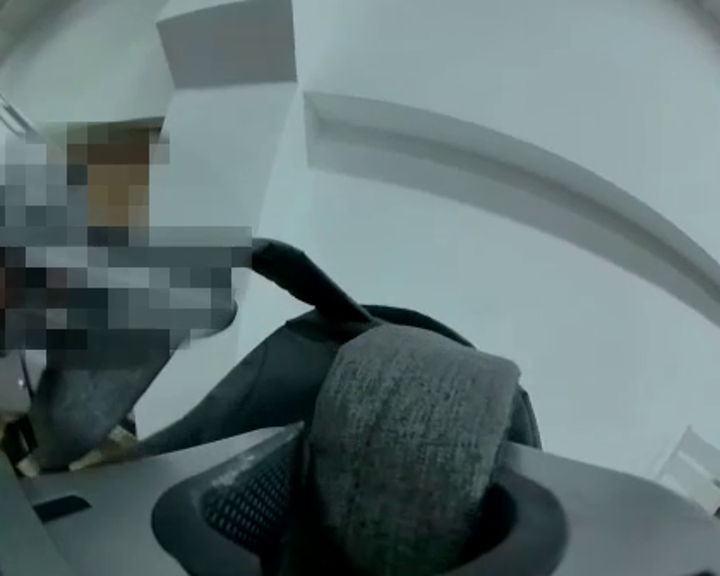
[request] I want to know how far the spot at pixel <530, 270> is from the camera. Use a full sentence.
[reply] The spot at pixel <530, 270> has a depth from the camera of 69.4 cm.
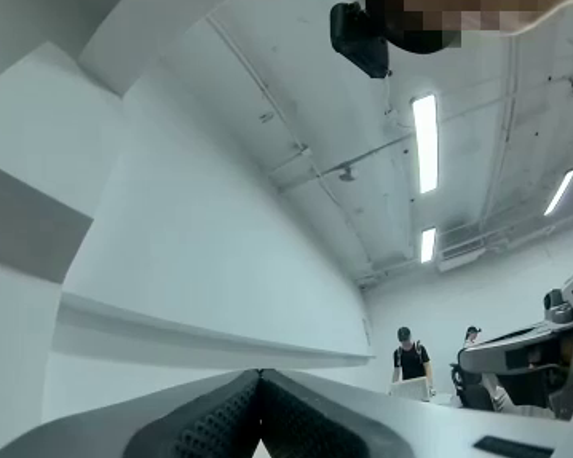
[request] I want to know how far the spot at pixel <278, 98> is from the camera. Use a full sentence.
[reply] The spot at pixel <278, 98> has a depth from the camera of 204.2 cm.
